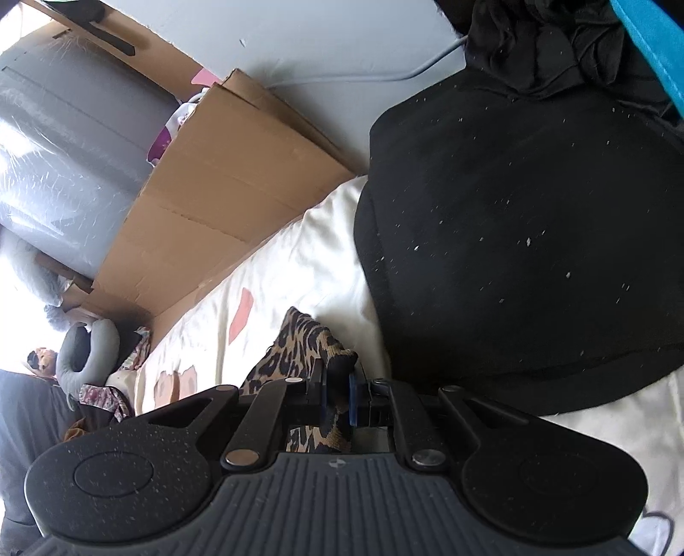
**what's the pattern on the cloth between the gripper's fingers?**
it has a dark animal-print pattern on a tan background.

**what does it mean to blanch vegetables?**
boil them briefly, then cool them in ice water

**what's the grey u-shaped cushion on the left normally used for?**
supporting your neck while resting or travelling

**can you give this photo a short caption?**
gripper holding patterned fabric in a cluttered room

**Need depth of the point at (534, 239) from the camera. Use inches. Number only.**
6.3

